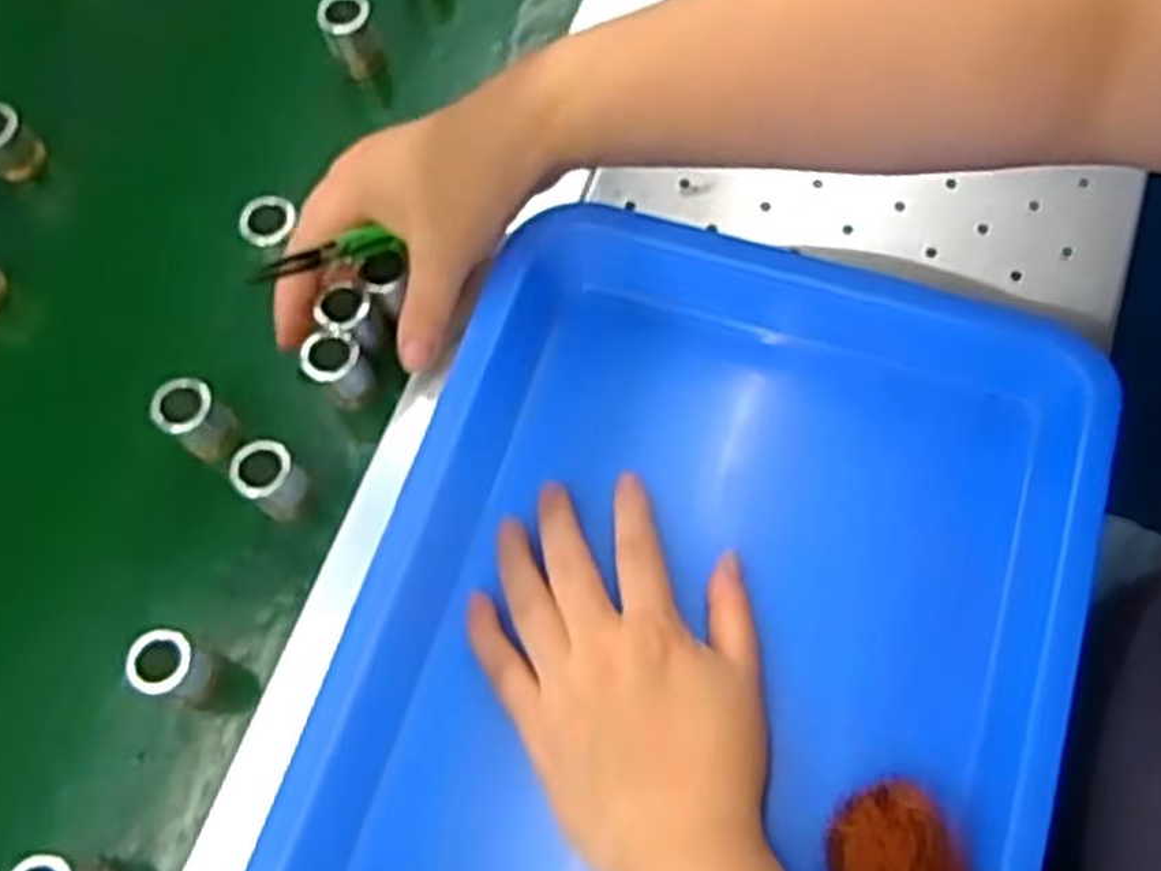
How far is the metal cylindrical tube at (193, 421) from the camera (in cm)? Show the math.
Edge pixels: (157, 389), (234, 450)
Physical size ≈ 4.0 cm
Apparent size = √((234 - 157)² + (450 - 389)²) = 98 px
Focal length ≈ 990 px
Distance = focal length · physical size / apparent size = 990 · 4.0 / 98 = 40.4 cm
